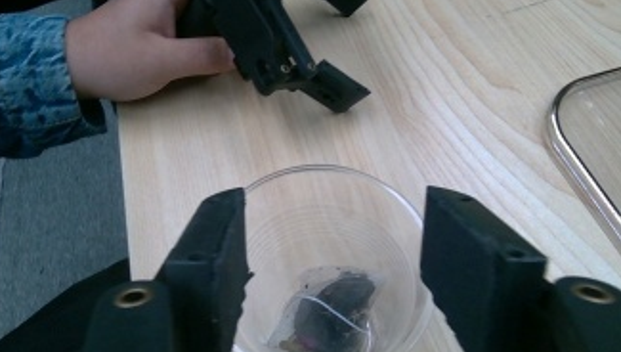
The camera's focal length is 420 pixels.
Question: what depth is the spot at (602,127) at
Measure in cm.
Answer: ~24.9 cm

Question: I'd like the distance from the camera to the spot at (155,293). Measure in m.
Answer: ~0.065 m

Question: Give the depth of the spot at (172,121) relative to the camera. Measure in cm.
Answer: ~27.6 cm

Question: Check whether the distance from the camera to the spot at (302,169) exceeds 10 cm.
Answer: Yes

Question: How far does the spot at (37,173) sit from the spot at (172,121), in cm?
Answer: ~105.5 cm

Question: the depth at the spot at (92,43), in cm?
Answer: ~24.2 cm

